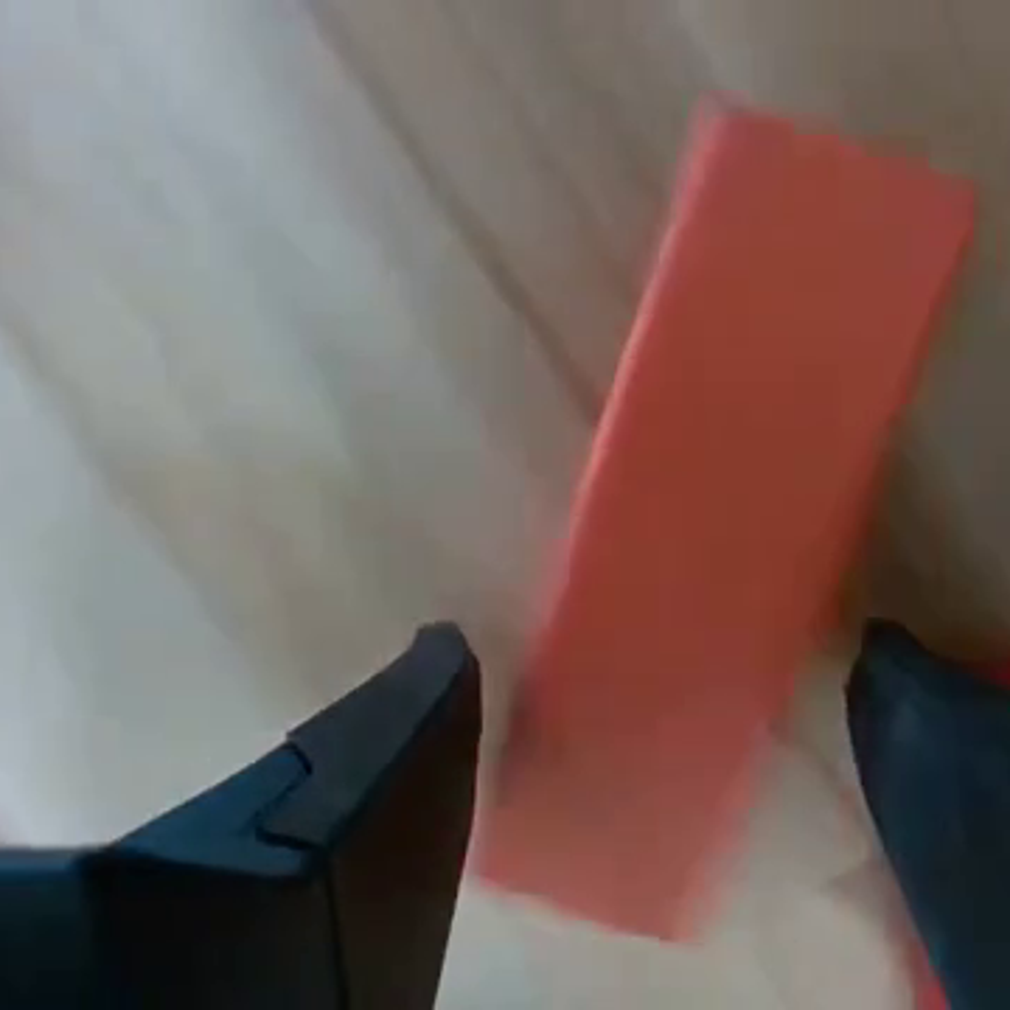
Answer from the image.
I want to know how far the red bar seen at 739,506 is from the camera. Tell me briefly.
Approximately 3.9 inches.
The red bar seen at 739,506: how long? Tell me briefly.
3.6 inches, roughly.
